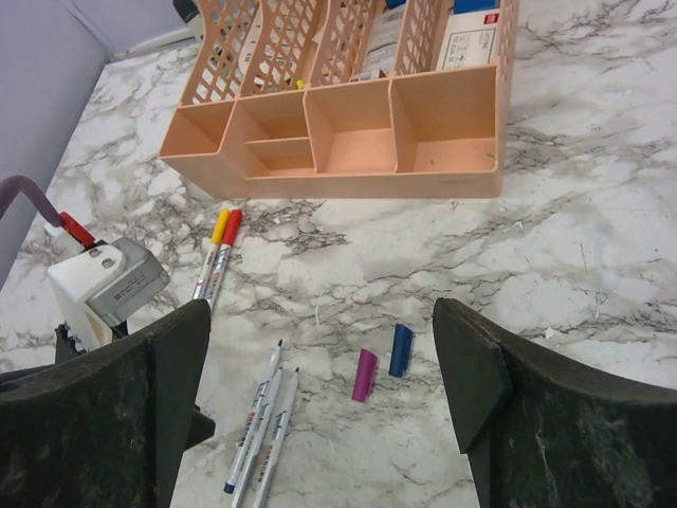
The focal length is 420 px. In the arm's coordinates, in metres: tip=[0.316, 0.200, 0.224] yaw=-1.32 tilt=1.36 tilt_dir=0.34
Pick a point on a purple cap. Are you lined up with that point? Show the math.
Purple cap: at (364, 374)
Where the gripper would land, going straight down: (439, 388)
Offset right in the picture ~ -0.057 m
Offset up in the picture ~ 0.015 m
Picture right, in the arm's axes = (cos(yaw), sin(yaw)) = (cos(-1.32), sin(-1.32)) = (0.248, -0.969)
Picture up, in the arm's axes = (-sin(yaw), cos(yaw)) = (0.969, 0.248)
Move = offset right * picture right + offset up * picture up = -0.057 * (0.248, -0.969) + 0.015 * (0.969, 0.248) = (0.000, 0.059) m
New position = tip + move = (0.316, 0.200) + (0.000, 0.059) = (0.316, 0.259) m
Length of the move = sqrt(0.000**2 + 0.059**2) = 0.059 m
Lined up (within 0.02 m)? 0.059 >= 0.02, so no
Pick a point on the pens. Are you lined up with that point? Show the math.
Pens: at (264, 423)
Where the gripper would land, going straight down: (439, 388)
Offset right in the picture ~ -0.153 m
Offset up in the picture ~ -0.019 m
Picture right, in the arm's axes = (cos(yaw), sin(yaw)) = (cos(-1.32), sin(-1.32)) = (0.248, -0.969)
Picture up, in the arm's axes = (-sin(yaw), cos(yaw)) = (0.969, 0.248)
Move = offset right * picture right + offset up * picture up = -0.153 * (0.248, -0.969) + (-0.019) * (0.969, 0.248) = (-0.056, 0.144) m
New position = tip + move = (0.316, 0.200) + (-0.056, 0.144) = (0.260, 0.344) m
Length of the move = sqrt((-0.056)**2 + 0.144**2) = 0.155 m
Lined up (within 0.02 m)? 0.155 >= 0.02, so no
